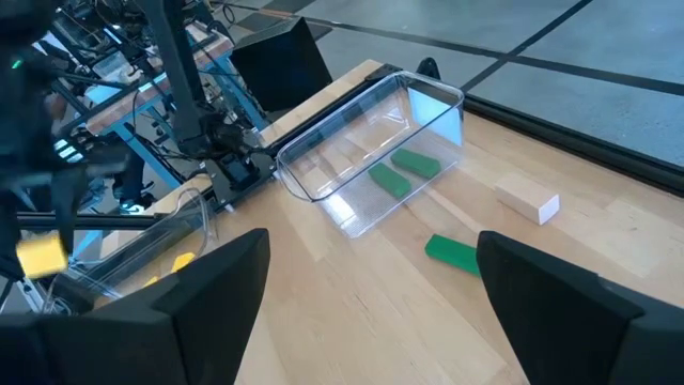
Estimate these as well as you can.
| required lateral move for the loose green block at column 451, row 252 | Right |
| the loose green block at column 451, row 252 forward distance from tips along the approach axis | 24.0 cm |
